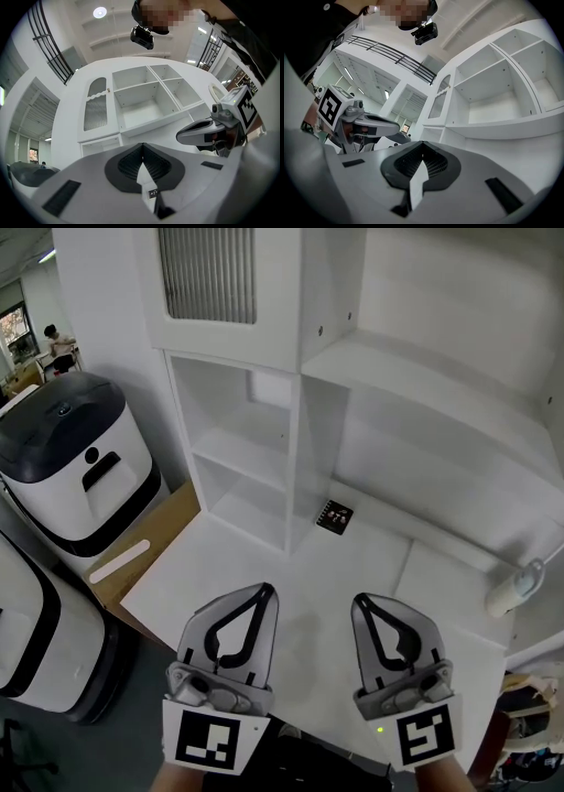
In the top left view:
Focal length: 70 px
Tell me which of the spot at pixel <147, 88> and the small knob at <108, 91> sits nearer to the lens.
The small knob at <108, 91>
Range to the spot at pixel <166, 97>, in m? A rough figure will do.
0.50m
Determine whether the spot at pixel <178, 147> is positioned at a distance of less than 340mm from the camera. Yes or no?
No
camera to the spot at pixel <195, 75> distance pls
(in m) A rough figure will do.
1.02m
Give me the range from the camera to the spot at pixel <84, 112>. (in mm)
397mm
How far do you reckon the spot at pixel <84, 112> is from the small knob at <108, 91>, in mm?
238mm
